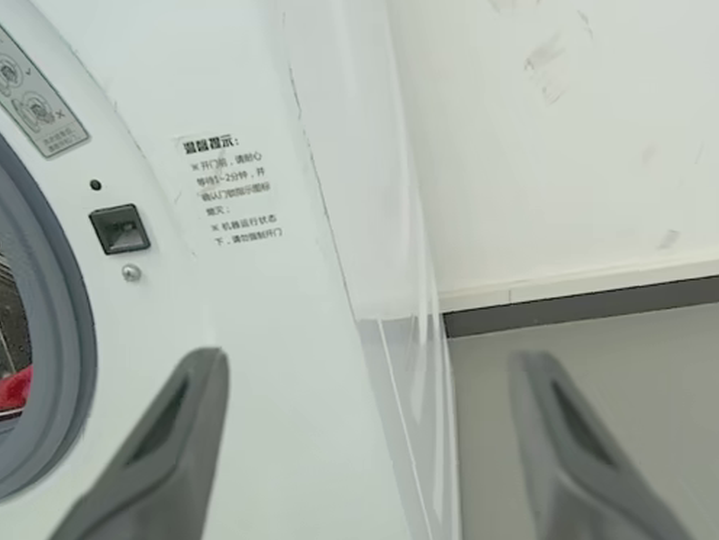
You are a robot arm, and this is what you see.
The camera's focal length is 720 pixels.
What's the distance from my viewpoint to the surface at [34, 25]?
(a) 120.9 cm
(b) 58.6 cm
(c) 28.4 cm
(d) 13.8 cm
(c) 28.4 cm
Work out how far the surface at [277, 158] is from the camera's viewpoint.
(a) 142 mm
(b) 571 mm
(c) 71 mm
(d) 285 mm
(d) 285 mm
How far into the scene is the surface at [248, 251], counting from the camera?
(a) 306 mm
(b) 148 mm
(a) 306 mm
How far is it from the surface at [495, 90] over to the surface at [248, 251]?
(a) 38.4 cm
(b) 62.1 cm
(b) 62.1 cm
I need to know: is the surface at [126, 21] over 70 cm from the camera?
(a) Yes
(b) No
(b) No
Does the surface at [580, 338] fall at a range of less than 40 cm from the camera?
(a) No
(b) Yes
(a) No
